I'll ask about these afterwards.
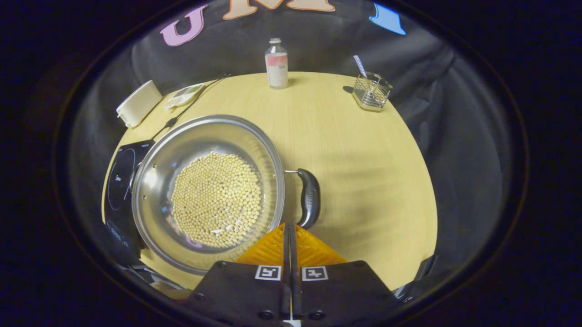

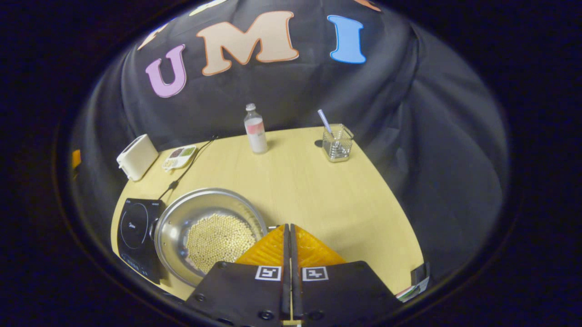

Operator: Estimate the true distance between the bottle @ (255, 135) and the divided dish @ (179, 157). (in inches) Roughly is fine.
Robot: Looks like 15 inches.
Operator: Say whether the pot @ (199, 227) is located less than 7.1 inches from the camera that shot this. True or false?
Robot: false
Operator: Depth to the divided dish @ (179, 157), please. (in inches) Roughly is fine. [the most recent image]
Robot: Close to 20 inches.
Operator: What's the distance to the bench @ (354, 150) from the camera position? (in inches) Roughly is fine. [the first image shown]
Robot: About 11 inches.
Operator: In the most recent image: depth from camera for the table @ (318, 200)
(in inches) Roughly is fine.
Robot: Estimated at 14 inches.
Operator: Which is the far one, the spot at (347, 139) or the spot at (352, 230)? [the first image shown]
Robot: I think the spot at (347, 139).
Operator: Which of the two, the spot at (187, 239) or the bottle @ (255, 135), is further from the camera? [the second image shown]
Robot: The bottle @ (255, 135) is deeper.
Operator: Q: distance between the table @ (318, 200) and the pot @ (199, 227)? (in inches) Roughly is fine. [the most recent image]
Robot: About 13 inches.
